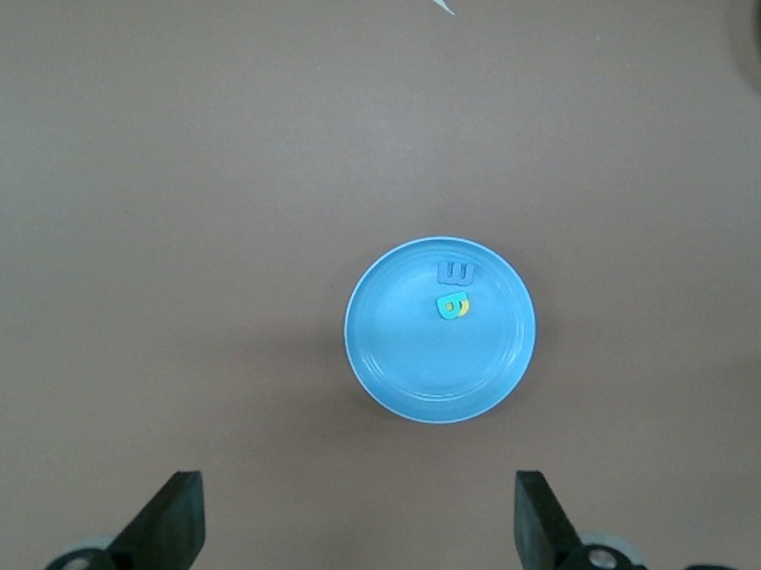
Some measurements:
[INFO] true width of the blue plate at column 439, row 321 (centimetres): 20
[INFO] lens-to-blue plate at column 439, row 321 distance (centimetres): 56
